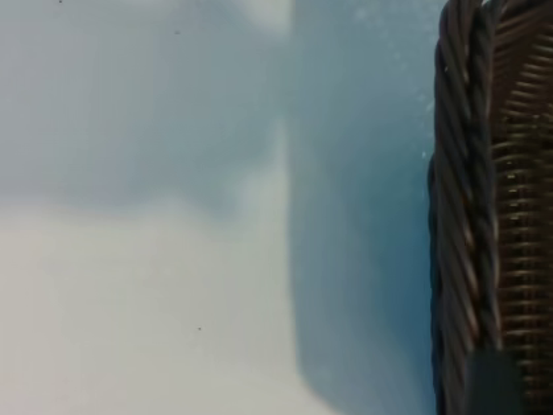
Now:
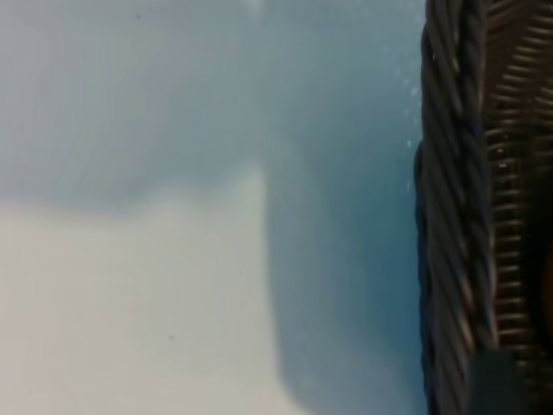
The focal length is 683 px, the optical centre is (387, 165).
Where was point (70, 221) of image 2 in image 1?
[111, 217]
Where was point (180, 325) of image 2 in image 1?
[208, 317]
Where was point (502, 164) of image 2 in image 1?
[510, 175]
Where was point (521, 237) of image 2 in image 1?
[529, 243]
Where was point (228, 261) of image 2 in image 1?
[254, 258]
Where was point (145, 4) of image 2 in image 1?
[184, 22]
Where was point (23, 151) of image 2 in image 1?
[71, 152]
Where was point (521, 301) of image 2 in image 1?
[529, 303]
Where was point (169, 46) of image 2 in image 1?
[205, 60]
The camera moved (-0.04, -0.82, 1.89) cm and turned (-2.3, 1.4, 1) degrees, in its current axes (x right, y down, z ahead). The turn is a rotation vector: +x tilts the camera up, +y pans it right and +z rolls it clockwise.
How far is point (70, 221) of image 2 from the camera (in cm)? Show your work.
In image 1: (111, 217)
Lens distortion: small
Without the rotation = (111, 217) rotated by (2.3, -1.4, -1) degrees = (93, 195)
Parallax in y = 195 - 221 = -26 px
Pixels from centre = 195 - 165 = 30 px
Depth = (focal length * move down - pixels from centre * move ahead) / parallax = (683 * (-0.82) - 30 * 1.89) / (-26) = (-560.06 - 56.7) / (-26) = -616.76 / (-26) = 23.7 cm
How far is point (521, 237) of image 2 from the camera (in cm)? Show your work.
In image 1: (529, 243)
Lens distortion: small
Without the rotation = (529, 243) rotated by (2.3, -1.4, -1) degrees = (512, 213)
Parallax in y = 213 - 237 = -24 px
Pixels from centre = 213 - 165 = 48 px
Depth = (focal length * move down - pixels from centre * move ahead) / parallax = (683 * (-0.82) - 48 * 1.89) / (-24) = (-560.06 - 90.72) / (-24) = -650.78 / (-24) = 27.1 cm
